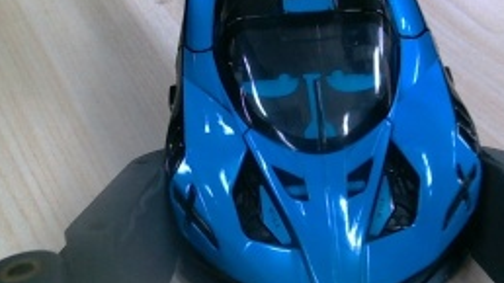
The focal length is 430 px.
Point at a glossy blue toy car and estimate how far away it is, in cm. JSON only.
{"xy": [323, 149], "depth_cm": 9.0}
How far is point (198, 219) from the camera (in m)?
0.078
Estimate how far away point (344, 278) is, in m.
0.081
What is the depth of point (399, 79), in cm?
9.9
